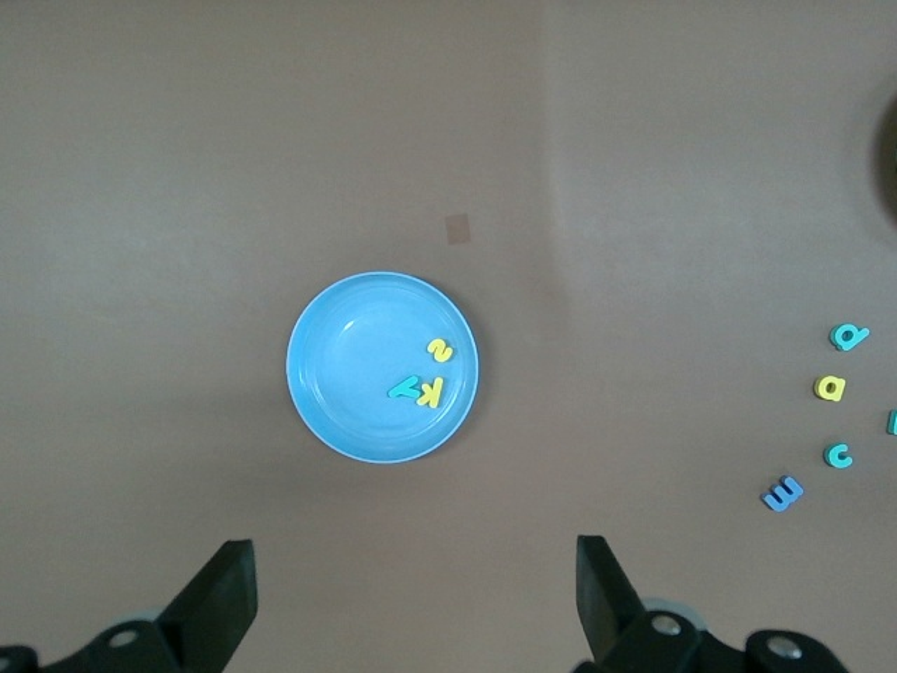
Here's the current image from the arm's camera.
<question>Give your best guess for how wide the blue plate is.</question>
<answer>That'd be about 19.9 centimeters.</answer>
